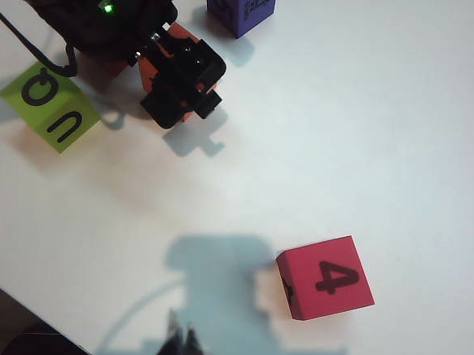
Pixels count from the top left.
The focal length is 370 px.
Operator: Which side of the lime-green block at column 51, row 103 needs a block so the red cube at column 324, row 282 can't slide sideways into it, right or left, from the camera's view?
Robot: right
Operator: Which of the red cube at column 324, row 282 or the lime-green block at column 51, row 103 survives longer if the picture is cropped upward from its bottom?
Robot: the lime-green block
Operator: To bring the red cube at column 324, row 282 horizontally closer to the lime-green block at column 51, row 103, is moving it leftward in the image the wrong way?
Robot: no
